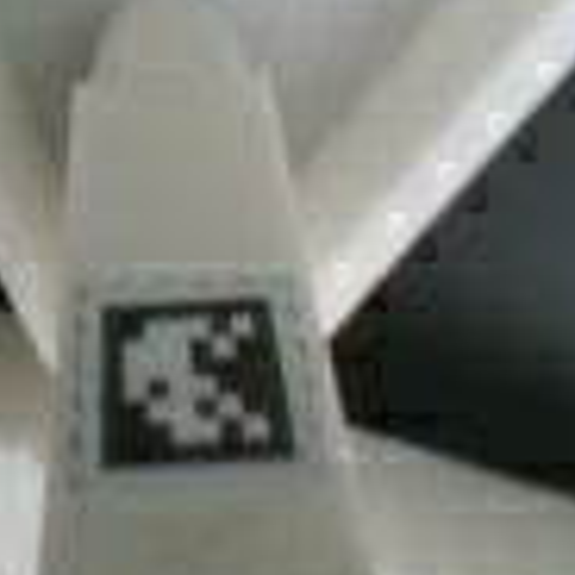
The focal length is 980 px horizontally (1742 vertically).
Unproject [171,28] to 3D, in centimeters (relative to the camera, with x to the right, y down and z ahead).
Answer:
(-2.0, -2.5, 17.0)

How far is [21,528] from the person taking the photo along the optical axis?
17.1 centimetres

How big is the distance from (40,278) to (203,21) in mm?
38

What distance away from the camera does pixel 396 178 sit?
181 mm

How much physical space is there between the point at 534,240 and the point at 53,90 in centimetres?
9.5

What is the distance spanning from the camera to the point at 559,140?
0.197 meters

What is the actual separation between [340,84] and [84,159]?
8.3 cm

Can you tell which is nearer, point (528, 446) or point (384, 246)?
point (384, 246)

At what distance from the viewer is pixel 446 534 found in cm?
19.7

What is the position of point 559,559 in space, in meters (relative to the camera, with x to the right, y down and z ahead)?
(0.053, 0.030, 0.204)

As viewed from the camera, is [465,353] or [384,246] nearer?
[384,246]

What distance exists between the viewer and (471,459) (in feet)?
0.698

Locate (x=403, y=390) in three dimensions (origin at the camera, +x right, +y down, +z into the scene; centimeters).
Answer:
(2.3, 1.2, 20.7)

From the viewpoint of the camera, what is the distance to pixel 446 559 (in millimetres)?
192

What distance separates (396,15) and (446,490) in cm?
5.5

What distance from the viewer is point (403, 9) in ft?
0.609

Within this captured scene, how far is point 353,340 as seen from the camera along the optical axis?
0.667 feet

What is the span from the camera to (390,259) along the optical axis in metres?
0.182

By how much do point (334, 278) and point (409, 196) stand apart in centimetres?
1.6

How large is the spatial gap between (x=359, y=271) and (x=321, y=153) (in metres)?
0.016
